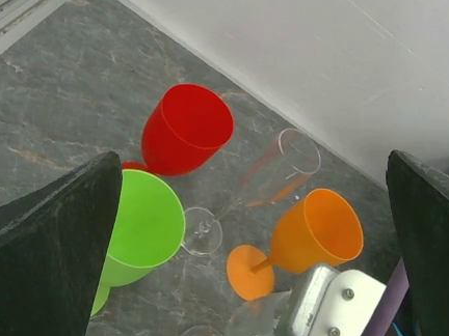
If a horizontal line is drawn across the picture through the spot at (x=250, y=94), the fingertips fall below it.
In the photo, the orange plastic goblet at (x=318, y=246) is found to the right of the gripper.
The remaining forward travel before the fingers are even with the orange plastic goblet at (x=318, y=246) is 0.10m.
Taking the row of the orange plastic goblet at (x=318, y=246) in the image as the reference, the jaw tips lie above it.
